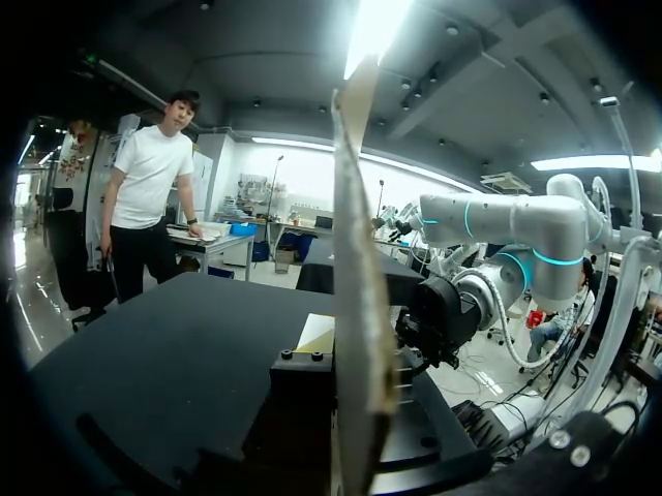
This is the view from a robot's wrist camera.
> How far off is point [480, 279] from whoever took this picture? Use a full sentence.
The z-distance from the camera to point [480, 279] is 0.29 meters.
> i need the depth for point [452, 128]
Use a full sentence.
Looking through the camera, point [452, 128] is about 3.34 meters away.
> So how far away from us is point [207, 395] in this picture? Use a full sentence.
From the lens, point [207, 395] is about 0.21 meters away.
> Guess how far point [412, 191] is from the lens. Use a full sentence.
From the viewpoint of this photo, point [412, 191] is 4.87 meters away.
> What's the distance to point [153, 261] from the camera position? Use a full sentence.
The z-distance from the camera to point [153, 261] is 0.89 meters.
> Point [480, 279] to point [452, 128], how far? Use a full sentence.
Measured in 3D, the distance from point [480, 279] to point [452, 128] is 4.44 meters.
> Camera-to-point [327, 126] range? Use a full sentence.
Looking through the camera, point [327, 126] is about 3.89 meters away.
